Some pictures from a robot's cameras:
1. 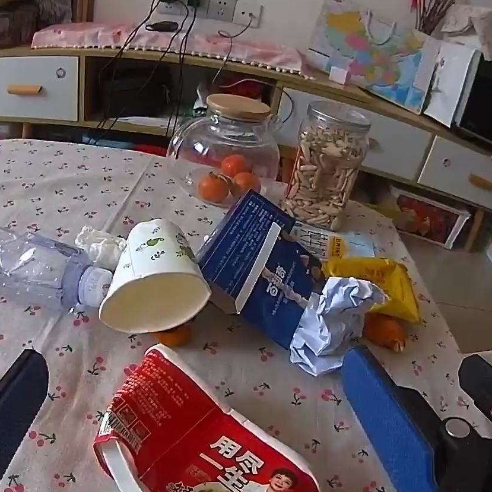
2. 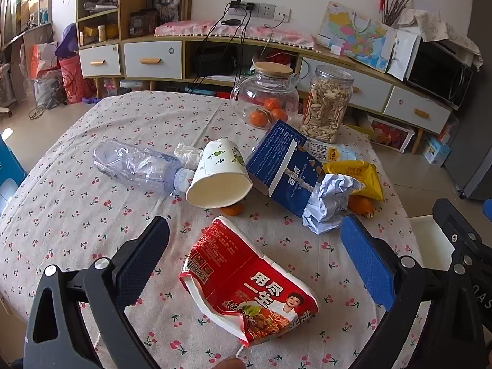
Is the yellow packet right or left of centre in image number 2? right
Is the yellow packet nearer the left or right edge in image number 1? right
